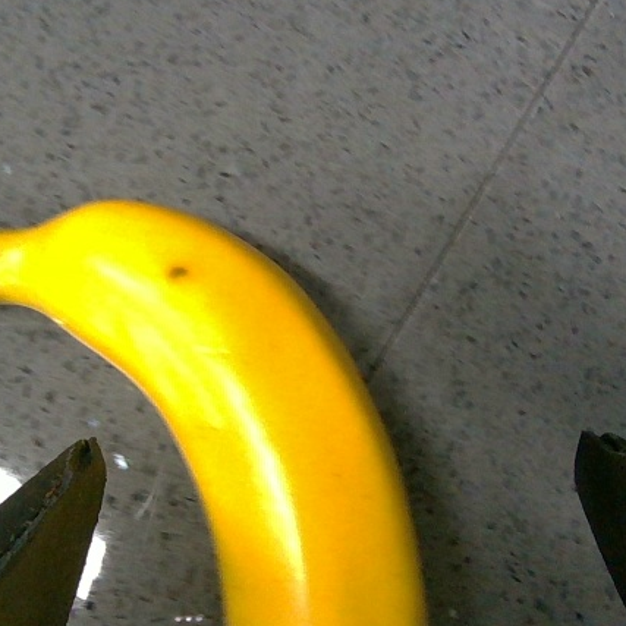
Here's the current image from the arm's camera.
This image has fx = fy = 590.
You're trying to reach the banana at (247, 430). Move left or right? Left.
